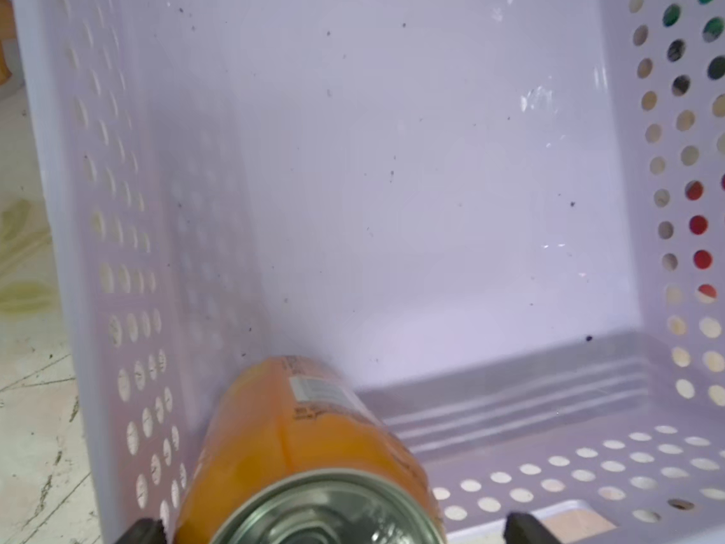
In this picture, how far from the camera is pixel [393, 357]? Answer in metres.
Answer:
0.21
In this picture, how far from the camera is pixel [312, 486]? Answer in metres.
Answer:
0.08
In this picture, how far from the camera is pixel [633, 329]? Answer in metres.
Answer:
0.24
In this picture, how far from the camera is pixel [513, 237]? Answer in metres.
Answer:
0.22
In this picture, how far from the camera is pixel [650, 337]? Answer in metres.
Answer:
0.23
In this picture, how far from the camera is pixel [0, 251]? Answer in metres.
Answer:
0.17
